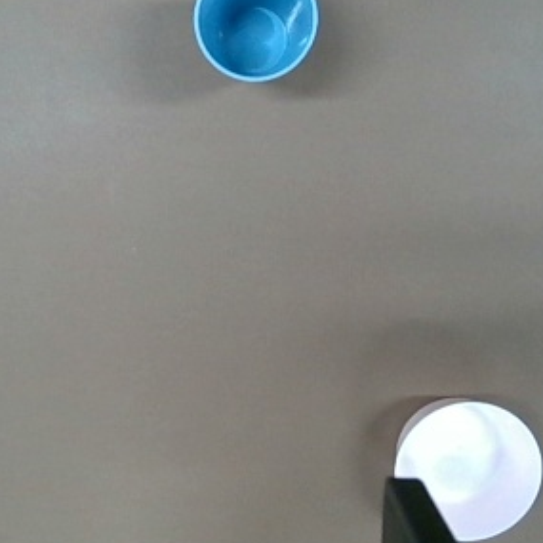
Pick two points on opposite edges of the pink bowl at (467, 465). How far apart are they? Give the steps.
Real span ≈ 12.5 cm
Opposite edges: (421, 409), (523, 515)
Apparent span = √((523 - 421)² + (515 - 409)²) = 147 px
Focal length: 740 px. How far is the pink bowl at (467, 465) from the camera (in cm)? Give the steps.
Distance = focal length × real span / apparent span = 740 × 12.5 / 147 = 62.9 cm
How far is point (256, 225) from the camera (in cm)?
61.5
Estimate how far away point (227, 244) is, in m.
0.62
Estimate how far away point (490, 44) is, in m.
0.59
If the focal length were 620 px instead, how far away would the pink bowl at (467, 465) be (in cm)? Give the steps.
Distance = focal length × real span / apparent span = 620 × 12.5 / 147 = 52.7 cm
